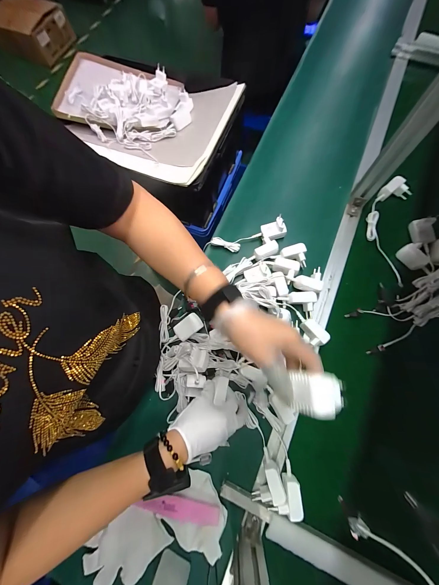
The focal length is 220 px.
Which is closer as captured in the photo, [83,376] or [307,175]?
[83,376]

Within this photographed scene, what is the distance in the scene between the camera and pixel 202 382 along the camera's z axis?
16.83 inches

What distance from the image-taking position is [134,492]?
0.287 m

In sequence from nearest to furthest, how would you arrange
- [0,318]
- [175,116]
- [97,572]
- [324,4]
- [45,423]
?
1. [0,318]
2. [45,423]
3. [97,572]
4. [175,116]
5. [324,4]

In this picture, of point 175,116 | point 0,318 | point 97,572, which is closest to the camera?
point 0,318

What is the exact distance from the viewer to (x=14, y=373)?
0.543 feet

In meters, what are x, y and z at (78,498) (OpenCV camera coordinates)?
(-0.179, 0.262, 0.278)

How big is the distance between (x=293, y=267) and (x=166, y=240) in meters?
0.331

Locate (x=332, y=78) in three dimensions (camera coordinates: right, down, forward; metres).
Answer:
(0.405, -0.769, 0.787)

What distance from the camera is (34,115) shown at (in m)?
0.165

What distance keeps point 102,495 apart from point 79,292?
27.9 centimetres

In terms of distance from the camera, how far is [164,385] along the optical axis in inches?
18.39

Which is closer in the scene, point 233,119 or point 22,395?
point 22,395

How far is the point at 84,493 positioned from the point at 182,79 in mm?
1110

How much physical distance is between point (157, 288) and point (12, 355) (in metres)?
0.391

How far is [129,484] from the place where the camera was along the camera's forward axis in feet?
0.949

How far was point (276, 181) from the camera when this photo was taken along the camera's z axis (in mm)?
709

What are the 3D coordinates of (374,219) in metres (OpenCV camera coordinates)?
(0.404, -0.190, 0.569)

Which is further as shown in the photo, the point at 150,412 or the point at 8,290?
the point at 150,412

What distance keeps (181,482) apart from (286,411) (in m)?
0.220

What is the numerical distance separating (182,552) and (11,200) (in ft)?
1.975

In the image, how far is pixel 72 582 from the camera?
39.6 centimetres

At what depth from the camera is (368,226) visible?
1.857ft
